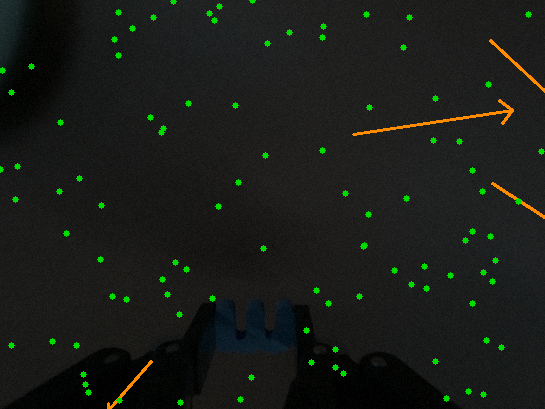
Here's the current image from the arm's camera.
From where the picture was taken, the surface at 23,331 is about 9.5 inches away.
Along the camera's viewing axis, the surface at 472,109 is 6.9 inches out.
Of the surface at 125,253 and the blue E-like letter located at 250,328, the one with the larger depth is the surface at 125,253.
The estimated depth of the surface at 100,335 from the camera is 9.2 inches.
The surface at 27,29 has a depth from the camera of 7.2 inches.
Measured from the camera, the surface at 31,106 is 8.0 inches away.
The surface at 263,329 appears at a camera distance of 5.8 inches.
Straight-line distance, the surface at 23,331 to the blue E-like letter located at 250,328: 8.0 inches.
